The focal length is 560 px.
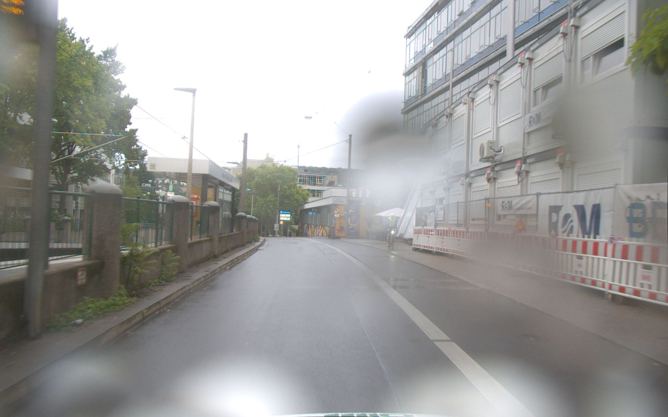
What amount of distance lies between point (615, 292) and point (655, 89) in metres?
3.56

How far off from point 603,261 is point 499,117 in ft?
24.2

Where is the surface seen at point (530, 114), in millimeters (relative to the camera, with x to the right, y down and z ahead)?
(4982, -2252, 14662)

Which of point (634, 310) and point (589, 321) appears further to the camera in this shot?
point (634, 310)

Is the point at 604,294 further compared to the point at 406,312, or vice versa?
the point at 604,294

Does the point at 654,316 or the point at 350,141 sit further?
the point at 350,141

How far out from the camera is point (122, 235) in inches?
313

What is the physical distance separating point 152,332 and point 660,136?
913 cm

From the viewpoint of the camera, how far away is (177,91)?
14773 millimetres

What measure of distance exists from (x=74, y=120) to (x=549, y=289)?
141 ft

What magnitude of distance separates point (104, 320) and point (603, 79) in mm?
10012

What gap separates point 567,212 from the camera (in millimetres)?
12363

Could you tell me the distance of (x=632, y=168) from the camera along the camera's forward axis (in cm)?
1016

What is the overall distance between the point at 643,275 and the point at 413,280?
486 centimetres

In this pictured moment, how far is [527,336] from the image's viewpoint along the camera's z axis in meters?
6.89

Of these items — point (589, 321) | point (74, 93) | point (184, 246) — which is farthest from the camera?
point (74, 93)

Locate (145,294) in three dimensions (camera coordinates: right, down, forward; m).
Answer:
(-3.08, 1.35, 8.93)

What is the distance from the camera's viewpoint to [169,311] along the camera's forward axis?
334 inches

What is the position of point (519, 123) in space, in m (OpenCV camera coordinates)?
(4.98, -2.13, 15.48)

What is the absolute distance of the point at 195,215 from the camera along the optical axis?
14.4m

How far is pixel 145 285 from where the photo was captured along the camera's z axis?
9.62 metres

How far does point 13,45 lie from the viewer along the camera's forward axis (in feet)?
17.0

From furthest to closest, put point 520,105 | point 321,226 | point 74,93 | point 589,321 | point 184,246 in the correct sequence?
point 321,226, point 74,93, point 520,105, point 184,246, point 589,321
